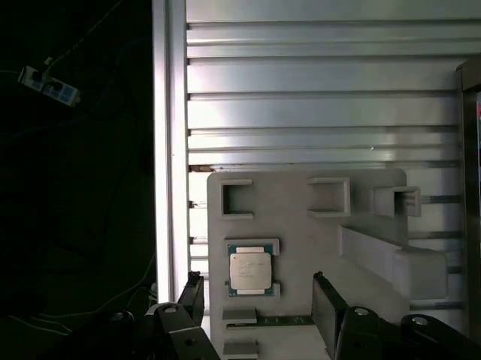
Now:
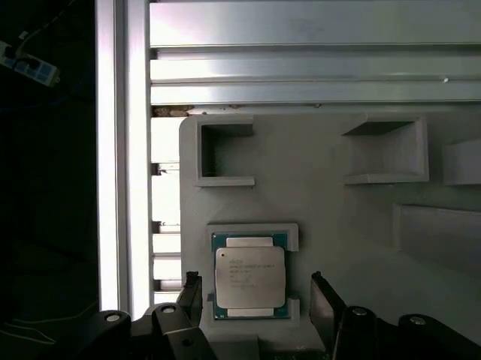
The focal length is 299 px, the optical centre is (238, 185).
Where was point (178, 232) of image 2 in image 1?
[206, 243]
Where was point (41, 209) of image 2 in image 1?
[64, 215]
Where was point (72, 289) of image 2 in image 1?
[92, 286]
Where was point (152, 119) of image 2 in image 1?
[189, 173]
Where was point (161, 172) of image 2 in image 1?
[194, 205]
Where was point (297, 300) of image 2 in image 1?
[278, 284]
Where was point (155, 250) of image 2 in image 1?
[191, 255]
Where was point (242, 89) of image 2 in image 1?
[245, 154]
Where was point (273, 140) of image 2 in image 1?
[264, 187]
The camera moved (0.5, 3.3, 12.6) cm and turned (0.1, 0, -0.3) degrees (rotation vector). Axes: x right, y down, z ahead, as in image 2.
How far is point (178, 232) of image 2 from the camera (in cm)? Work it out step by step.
Match in image 1: (206, 243)
Lens distortion: small
Without the rotation = (206, 243) rotated by (-0.1, 0, 0.3) degrees = (206, 243)
Parallax in x = 206 - 178 = 28 px
Pixels from centre = 206 - 238 = -32 px
Depth = (focal length × move right - pixels from centre × move ahead) / parallax = (299 × 0.5 - (-32) × 12.6) / 28 = (149.5 - (-403.2)) / 28 = 552.7 / 28 = 19.7 cm
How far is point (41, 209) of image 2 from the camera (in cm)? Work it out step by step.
Match in image 1: (64, 215)
Lens distortion: small
Without the rotation = (64, 215) rotated by (-0.1, 0, 0.3) degrees = (64, 215)
Parallax in x = 64 - 41 = 23 px
Pixels from centre = 64 - 238 = -174 px
Depth = (focal length × move right - pixels from centre × move ahead) / parallax = (299 × 0.5 - (-174) × 12.6) / 23 = (149.5 - (-2192.4)) / 23 = 2341.9 / 23 = 101.8 cm
